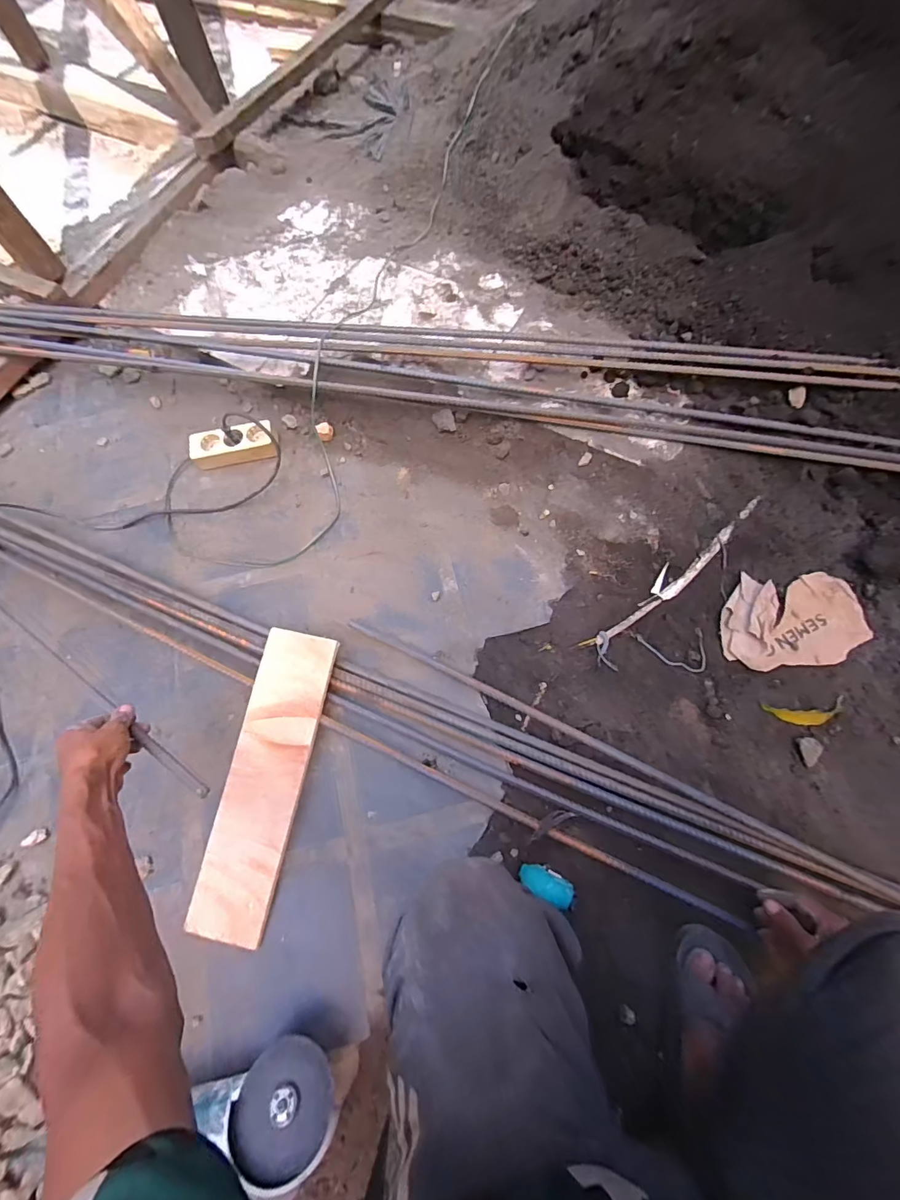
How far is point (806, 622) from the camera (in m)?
0.703
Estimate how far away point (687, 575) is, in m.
0.718
